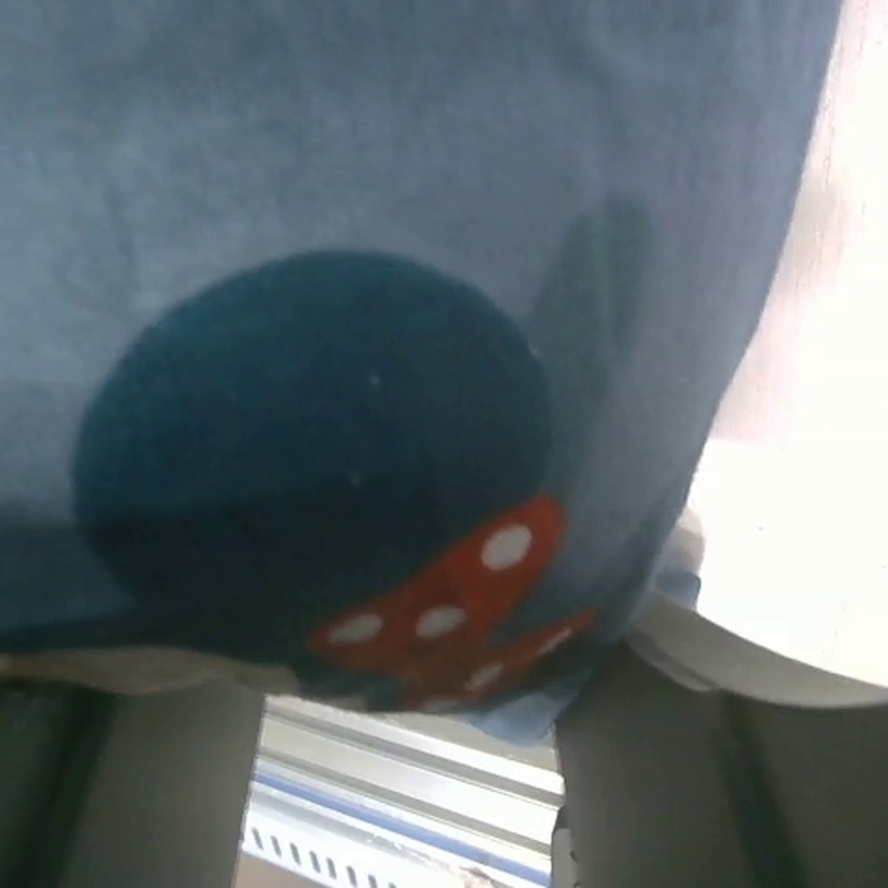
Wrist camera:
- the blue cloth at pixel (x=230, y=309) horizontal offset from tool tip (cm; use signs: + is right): -1.4
